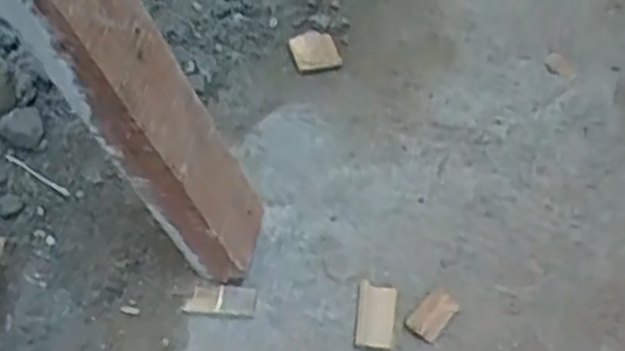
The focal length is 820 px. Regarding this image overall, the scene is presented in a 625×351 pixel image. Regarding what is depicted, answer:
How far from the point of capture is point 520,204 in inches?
25.27

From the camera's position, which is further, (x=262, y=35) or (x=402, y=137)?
(x=262, y=35)

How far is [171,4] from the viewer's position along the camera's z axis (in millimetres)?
787

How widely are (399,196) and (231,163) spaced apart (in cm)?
15.5

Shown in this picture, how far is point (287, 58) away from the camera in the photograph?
2.424 feet

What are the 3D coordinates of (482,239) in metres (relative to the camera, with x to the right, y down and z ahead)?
(0.128, 0.048, 0.620)

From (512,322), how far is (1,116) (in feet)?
1.40

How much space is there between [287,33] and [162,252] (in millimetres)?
264

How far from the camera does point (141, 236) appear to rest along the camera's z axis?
0.62 meters

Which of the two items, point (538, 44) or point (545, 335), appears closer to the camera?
point (545, 335)

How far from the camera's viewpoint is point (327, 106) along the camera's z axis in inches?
27.80

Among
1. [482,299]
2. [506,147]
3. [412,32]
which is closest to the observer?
[482,299]

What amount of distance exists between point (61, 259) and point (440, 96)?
13.52 inches

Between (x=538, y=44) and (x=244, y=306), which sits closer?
(x=244, y=306)

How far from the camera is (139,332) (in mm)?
565

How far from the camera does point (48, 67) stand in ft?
1.43

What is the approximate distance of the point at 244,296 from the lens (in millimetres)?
569

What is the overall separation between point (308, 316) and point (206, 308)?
0.07m

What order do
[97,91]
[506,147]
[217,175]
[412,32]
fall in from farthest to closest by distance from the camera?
[412,32] > [506,147] > [217,175] > [97,91]

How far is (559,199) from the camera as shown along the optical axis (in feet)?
2.13

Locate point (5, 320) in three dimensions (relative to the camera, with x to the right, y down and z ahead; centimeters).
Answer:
(-21.3, 10.0, 57.4)

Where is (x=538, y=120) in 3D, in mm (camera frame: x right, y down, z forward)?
(192, -47, 696)

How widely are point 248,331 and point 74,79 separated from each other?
215 millimetres
